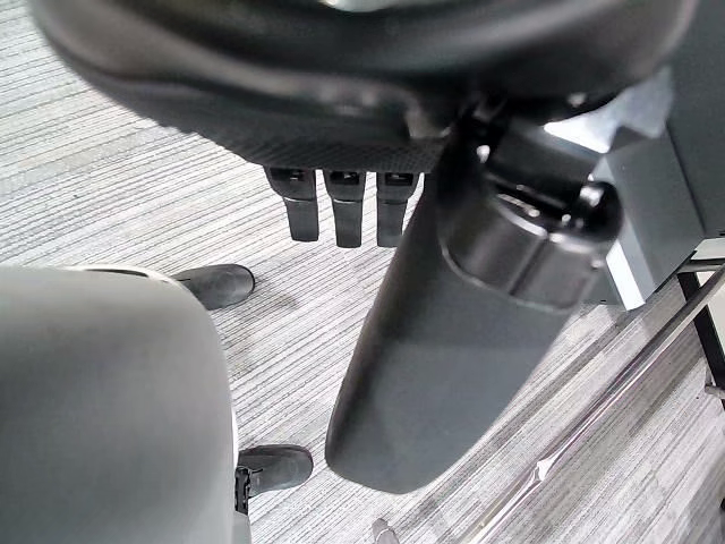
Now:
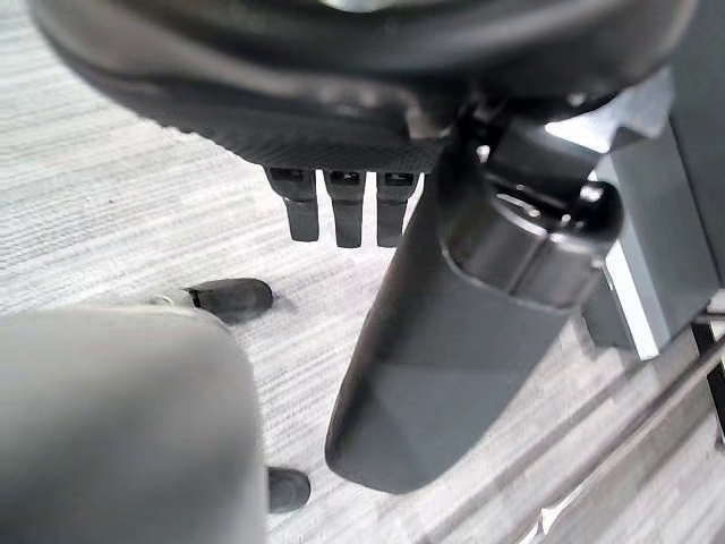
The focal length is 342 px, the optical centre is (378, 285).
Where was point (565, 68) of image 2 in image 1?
on the gripper
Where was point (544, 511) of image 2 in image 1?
[540, 463]
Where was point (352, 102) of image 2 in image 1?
on the gripper
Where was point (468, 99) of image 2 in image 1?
on the gripper
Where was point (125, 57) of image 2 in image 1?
on the gripper
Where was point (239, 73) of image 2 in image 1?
on the gripper
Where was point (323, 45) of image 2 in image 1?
on the gripper
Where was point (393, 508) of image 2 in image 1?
hidden
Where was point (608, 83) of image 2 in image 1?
on the gripper
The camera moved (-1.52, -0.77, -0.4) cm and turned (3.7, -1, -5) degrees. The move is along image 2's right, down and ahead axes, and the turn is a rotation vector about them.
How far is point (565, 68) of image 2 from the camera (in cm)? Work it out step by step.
Same point in image 1: it moves with the camera, so can't triangulate
Depth by eye ≈ 4.3 cm
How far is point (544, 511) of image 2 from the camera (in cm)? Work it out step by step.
Same point in image 1: (540, 463)
Lens distortion: small
Corrected for the turn = (540, 463) rotated by (-3.7, 1, 5) degrees = (536, 508)
Shift in x = 536 - 544 = -8 px, too small to triangulate
Depth by eye ≈ 49.4 cm
